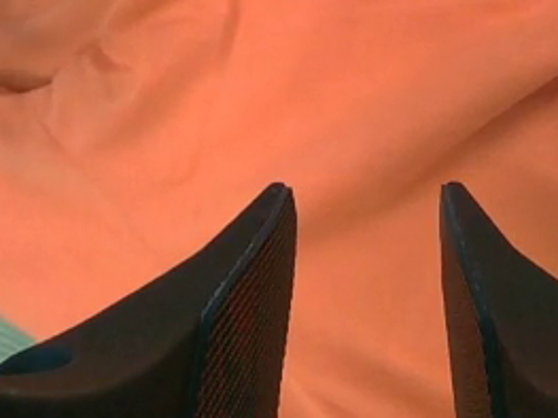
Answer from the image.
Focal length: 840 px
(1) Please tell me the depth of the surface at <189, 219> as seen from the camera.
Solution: approx. 10.1 inches
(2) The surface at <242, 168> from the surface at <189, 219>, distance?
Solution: approx. 1.0 inches
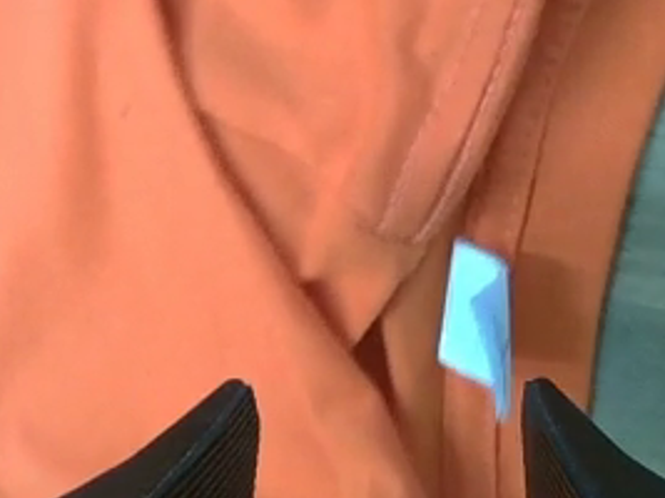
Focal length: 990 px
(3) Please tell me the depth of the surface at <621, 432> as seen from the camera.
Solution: approx. 7.6 inches
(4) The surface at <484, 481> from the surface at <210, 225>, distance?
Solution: approx. 3.1 inches
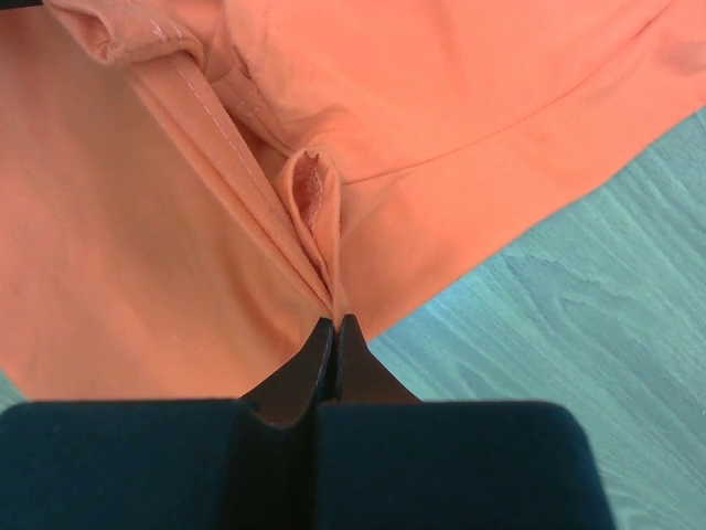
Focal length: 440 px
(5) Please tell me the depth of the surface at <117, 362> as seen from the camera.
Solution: approx. 8.1 inches
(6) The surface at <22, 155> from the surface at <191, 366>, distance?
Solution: approx. 4.6 inches
